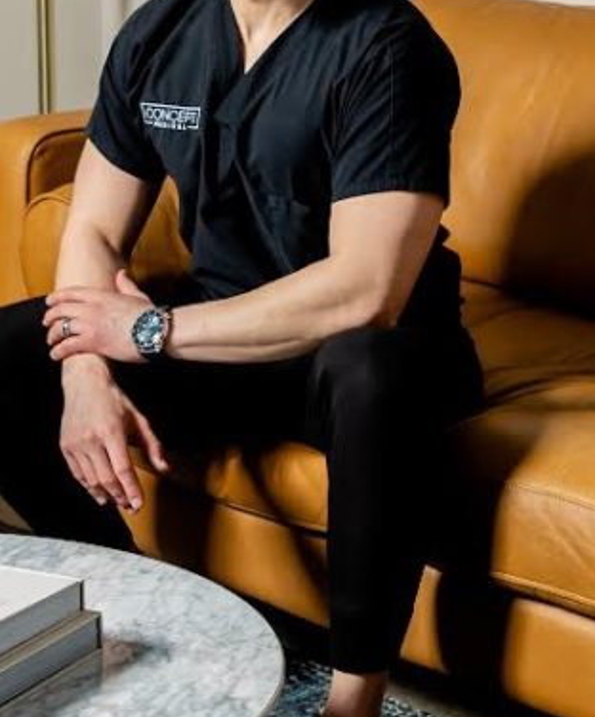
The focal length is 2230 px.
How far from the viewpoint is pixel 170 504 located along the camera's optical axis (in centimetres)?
274

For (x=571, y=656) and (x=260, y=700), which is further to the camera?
(x=571, y=656)

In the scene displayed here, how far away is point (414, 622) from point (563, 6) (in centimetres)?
103

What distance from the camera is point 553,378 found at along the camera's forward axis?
2.67 meters

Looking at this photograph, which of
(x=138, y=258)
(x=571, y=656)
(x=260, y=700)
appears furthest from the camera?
(x=138, y=258)

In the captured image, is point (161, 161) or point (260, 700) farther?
point (161, 161)

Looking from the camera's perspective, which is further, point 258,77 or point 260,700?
point 258,77

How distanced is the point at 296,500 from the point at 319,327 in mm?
225

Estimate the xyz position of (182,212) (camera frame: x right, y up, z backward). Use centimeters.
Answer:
(-14, 17, -264)

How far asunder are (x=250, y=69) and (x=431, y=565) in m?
0.59

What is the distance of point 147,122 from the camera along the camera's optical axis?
2620mm

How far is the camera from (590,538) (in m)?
2.28

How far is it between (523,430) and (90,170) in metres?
0.65

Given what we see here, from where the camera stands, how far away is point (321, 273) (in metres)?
2.40

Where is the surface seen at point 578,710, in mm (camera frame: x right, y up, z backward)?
(294, -366, -2370)

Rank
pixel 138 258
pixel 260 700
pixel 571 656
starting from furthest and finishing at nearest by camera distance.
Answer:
pixel 138 258, pixel 571 656, pixel 260 700

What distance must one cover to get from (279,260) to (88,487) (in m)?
0.33

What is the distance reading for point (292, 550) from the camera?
259 cm

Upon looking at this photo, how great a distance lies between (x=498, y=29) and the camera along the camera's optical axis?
10.3 feet

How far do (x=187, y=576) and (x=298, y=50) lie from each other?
2.26 ft

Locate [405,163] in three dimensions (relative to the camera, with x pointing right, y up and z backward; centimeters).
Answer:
(12, 21, -239)

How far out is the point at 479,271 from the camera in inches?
121

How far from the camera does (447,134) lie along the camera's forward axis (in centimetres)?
245
